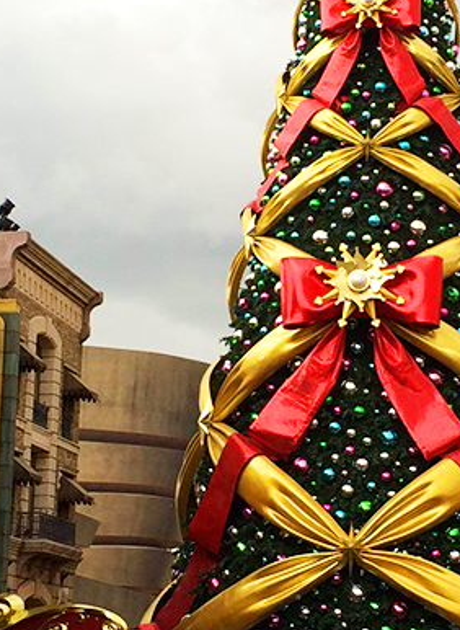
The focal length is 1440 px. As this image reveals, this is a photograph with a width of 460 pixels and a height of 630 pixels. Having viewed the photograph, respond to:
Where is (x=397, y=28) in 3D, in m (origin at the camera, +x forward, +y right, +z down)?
(29.85, 3.48, -5.95)

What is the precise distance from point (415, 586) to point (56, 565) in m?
24.7

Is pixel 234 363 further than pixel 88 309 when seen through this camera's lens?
No

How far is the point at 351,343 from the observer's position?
27469 millimetres

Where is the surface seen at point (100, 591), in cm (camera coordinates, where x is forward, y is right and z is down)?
(6424, -576, 1231)

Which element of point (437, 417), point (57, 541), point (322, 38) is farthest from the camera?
point (57, 541)

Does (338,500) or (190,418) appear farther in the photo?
(190,418)

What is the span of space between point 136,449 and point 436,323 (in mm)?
49519

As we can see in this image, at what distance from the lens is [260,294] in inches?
1141

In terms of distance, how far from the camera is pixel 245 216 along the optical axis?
29.7 meters

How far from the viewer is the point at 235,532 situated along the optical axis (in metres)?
26.9

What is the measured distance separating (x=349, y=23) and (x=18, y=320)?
15.4 m

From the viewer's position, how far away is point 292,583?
83.4ft

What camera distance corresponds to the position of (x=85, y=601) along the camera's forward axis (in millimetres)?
61189

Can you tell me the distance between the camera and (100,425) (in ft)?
245

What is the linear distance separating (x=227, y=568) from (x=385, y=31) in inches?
453

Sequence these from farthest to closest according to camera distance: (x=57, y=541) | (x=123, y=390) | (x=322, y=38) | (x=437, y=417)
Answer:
(x=123, y=390)
(x=57, y=541)
(x=322, y=38)
(x=437, y=417)

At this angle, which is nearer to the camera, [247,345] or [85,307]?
[247,345]

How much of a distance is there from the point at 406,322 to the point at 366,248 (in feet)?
6.34

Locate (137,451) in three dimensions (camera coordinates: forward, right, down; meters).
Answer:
(74.92, -4.78, 7.08)

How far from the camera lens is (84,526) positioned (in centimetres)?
5346

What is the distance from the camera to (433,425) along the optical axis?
1020 inches

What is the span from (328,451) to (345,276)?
10.8 ft
